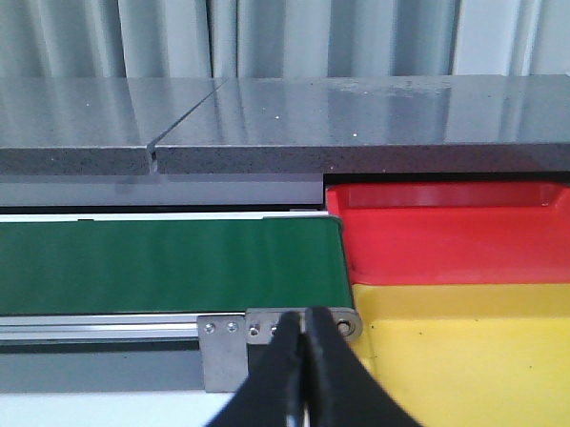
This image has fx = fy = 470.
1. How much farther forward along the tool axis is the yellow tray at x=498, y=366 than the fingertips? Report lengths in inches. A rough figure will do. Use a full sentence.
Moving straight along its axis, the tool tip reaches the level of the yellow tray at x=498, y=366 after 8 in.
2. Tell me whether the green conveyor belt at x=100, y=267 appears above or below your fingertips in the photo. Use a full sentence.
The green conveyor belt at x=100, y=267 appears above the fingertips in the photo.
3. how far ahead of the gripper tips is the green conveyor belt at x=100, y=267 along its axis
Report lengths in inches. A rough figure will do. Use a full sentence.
The approach-axis offset between the TCP and the green conveyor belt at x=100, y=267 is 10 in.
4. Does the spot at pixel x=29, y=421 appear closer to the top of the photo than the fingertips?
No.
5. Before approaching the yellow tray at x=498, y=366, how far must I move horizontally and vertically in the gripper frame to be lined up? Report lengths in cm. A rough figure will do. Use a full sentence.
The sideways and vertical offset from the gripper's axis to the yellow tray at x=498, y=366 is 15 cm right and 17 cm down.
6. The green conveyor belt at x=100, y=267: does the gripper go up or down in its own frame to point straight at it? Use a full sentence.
For pointing at the green conveyor belt at x=100, y=267, the required vertical shift in the gripper frame is down.
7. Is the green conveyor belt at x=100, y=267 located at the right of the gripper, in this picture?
No
